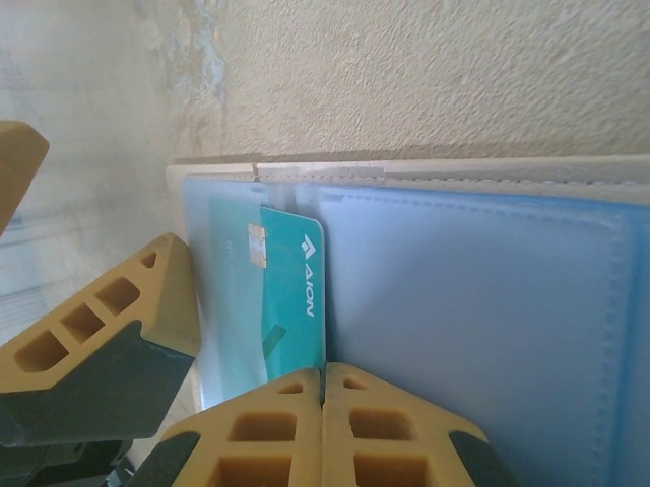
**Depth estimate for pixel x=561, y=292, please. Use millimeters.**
57 mm

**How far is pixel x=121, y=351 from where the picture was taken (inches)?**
4.2 in

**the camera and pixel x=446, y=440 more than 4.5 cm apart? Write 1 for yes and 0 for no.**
1

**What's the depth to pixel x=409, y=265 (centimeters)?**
7.6 cm

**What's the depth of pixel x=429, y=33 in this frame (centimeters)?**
6.6 cm

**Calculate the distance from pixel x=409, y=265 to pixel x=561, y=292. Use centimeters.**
2.6 cm

